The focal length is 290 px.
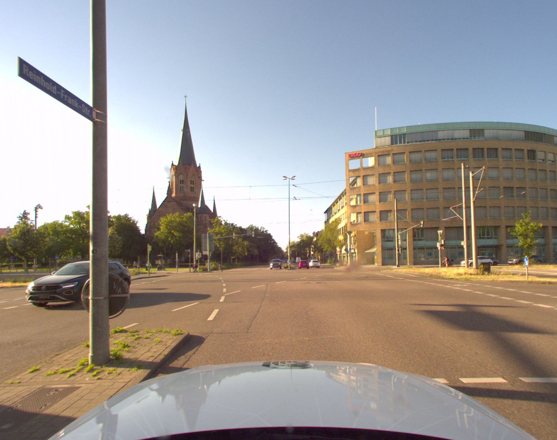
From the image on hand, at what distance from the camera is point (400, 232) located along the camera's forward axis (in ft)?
160

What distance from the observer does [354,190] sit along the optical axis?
57159 millimetres

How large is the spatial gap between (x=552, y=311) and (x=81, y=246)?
310 ft

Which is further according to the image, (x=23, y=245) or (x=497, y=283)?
(x=23, y=245)

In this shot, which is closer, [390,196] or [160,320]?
[160,320]

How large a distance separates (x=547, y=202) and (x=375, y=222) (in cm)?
3222

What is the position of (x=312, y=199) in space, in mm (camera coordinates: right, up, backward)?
(2608, 1519, -22264)

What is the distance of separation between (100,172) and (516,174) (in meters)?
67.3

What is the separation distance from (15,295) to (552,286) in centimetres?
2513

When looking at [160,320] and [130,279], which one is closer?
[160,320]

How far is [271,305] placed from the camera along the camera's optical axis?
873 centimetres

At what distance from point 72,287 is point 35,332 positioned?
4.05 m

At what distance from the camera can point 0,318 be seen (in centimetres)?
823

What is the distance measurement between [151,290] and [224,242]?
55738 mm

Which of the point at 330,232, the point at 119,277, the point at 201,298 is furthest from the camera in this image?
the point at 330,232

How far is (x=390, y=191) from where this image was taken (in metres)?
54.6

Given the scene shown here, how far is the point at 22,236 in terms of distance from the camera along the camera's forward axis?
4724 cm

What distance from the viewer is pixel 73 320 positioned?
7.51 metres

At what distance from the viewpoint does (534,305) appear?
25.7 feet

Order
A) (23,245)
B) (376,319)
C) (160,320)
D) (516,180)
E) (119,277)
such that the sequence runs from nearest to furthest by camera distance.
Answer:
(119,277) → (376,319) → (160,320) → (23,245) → (516,180)

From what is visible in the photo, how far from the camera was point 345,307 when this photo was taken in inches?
318

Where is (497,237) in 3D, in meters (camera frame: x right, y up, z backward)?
(40.52, -3.33, -52.78)

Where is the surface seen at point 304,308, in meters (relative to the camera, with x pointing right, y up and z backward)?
(0.74, -2.50, -8.05)
